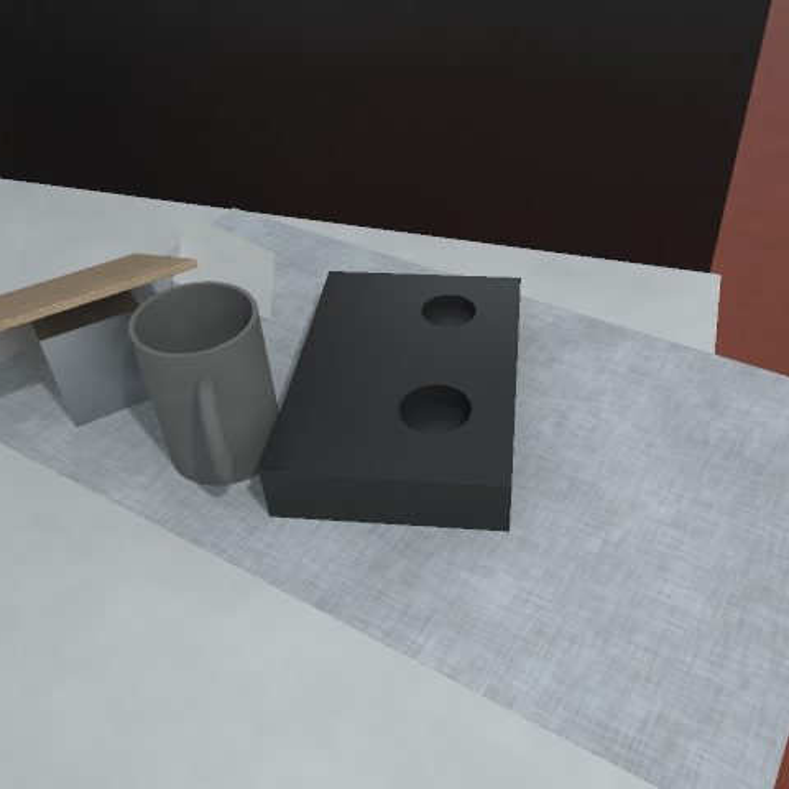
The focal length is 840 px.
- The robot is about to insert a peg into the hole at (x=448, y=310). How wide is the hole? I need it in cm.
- About 3.9 cm.
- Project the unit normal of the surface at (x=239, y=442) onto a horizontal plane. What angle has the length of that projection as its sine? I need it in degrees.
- About 90 deg.
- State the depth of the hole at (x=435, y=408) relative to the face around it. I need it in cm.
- About 1.7 cm.
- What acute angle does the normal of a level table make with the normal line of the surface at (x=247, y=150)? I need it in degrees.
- About 90 deg.
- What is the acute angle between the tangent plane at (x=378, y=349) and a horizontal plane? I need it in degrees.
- About 0 deg.
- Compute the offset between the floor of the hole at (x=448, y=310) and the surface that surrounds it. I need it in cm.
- About 1.1 cm.
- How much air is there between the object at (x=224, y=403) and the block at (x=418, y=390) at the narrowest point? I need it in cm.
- About 0.6 cm.
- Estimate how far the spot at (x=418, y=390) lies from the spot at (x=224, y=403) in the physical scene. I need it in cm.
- About 12.2 cm.
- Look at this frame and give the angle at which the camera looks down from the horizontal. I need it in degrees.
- About 41 deg.
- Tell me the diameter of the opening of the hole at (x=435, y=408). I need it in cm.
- About 4.6 cm.
